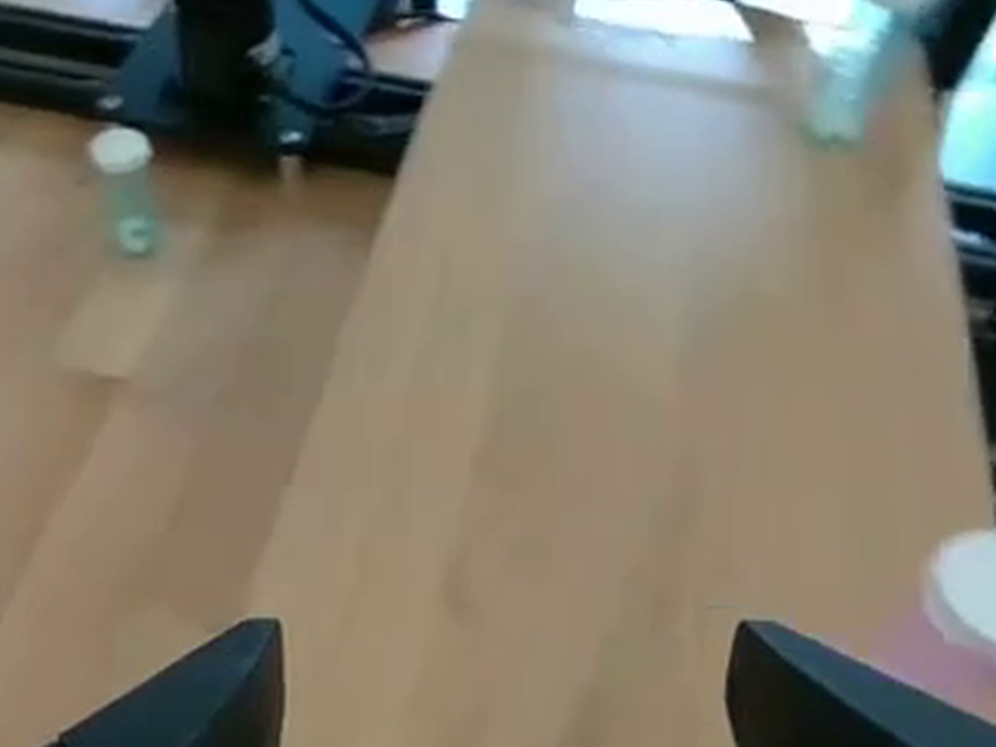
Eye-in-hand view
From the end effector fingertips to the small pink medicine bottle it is 129 mm.
